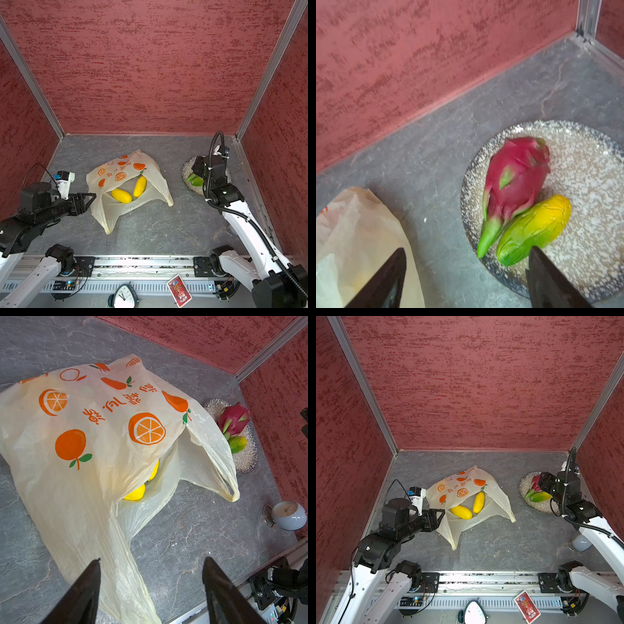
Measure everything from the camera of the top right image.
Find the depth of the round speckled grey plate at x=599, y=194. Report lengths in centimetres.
26.8 cm
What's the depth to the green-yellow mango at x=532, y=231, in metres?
0.242 m
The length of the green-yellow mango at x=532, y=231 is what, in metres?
0.119 m
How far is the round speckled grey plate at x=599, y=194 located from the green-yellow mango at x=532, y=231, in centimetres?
11.9 cm
